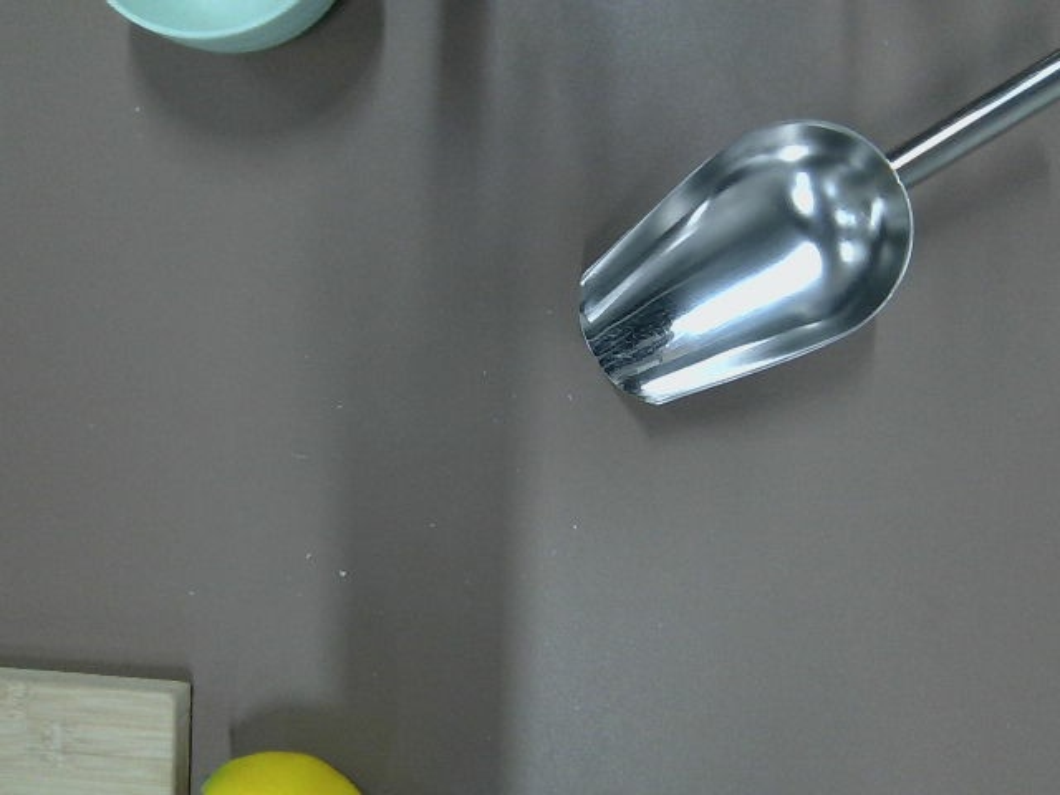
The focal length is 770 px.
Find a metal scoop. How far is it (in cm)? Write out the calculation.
Pixel: (770, 255)
Endpoints: (791, 122), (873, 314)
Size in pixels = √((873 − 791)² + (314 − 122)²) = 209 px
Actual size ≈ 9.1 cm
Depth = focal length × actual size ÷ size in pixels = 770 × 9.1 ÷ 209 = 33.5 cm
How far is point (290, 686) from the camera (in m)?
0.384
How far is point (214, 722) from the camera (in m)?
0.387
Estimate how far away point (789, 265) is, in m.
0.338
